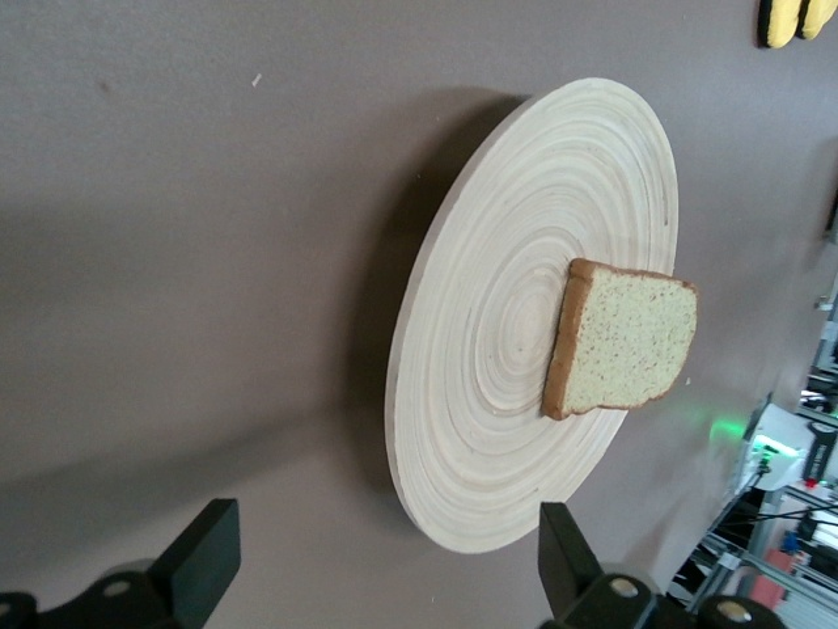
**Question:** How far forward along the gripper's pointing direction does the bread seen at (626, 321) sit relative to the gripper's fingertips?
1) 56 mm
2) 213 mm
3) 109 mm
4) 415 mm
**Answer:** 2

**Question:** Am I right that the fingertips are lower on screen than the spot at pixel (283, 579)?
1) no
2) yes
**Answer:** 1

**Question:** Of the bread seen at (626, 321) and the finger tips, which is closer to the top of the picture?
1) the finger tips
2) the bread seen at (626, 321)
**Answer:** 2

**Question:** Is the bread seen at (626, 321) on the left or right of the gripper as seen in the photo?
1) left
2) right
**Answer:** 2

